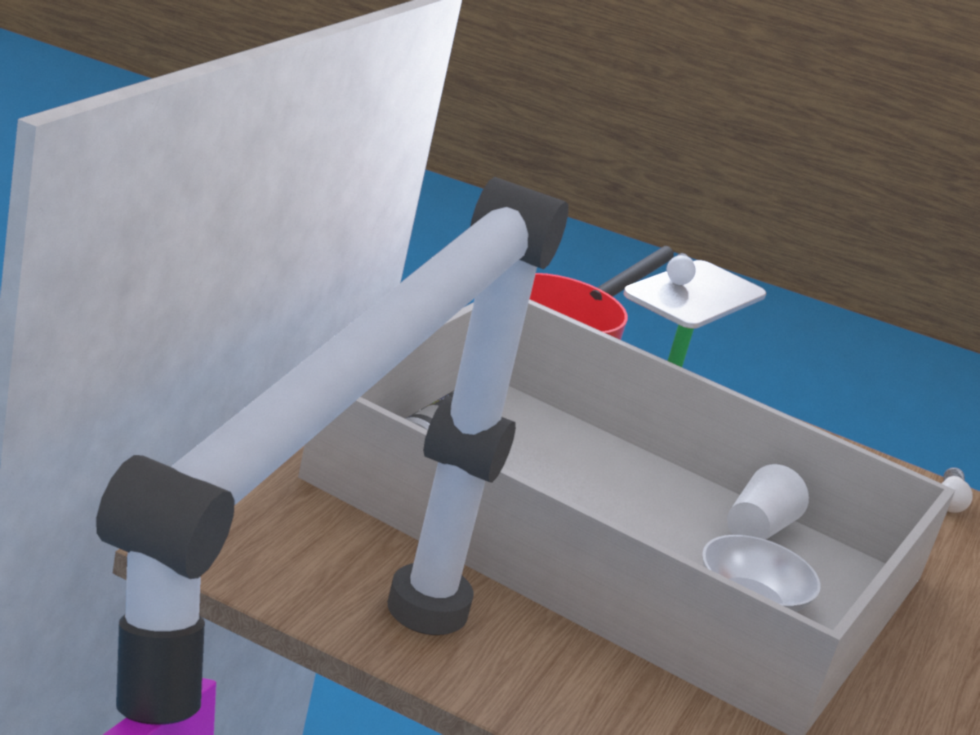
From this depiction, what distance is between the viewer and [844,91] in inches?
194.04

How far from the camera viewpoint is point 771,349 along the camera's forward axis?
15.626ft

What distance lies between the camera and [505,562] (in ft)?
5.58

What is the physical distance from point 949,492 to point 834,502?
0.449ft

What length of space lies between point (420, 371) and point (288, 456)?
2.591 feet

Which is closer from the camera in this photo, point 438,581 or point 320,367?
point 320,367

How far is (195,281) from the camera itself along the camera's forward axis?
1.85 metres

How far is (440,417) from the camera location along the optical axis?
1.53 m

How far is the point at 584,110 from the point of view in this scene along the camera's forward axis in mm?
5204

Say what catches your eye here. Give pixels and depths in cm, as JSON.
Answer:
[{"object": "bulb", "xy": [681, 269], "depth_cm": 208.3}, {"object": "bowl", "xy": [763, 569], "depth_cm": 182.2}]

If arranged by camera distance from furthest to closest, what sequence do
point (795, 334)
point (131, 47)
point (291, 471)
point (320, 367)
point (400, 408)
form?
1. point (131, 47)
2. point (795, 334)
3. point (400, 408)
4. point (291, 471)
5. point (320, 367)

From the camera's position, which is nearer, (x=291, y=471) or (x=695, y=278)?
(x=291, y=471)

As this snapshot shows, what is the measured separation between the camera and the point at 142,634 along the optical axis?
1.08 meters

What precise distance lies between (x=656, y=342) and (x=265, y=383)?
8.567ft

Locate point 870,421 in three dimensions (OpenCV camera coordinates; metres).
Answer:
(1.020, 0.146, 4.473)

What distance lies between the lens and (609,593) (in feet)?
5.41

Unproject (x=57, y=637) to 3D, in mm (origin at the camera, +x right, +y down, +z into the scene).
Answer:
(-486, 303, 1872)

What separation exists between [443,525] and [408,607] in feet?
0.30
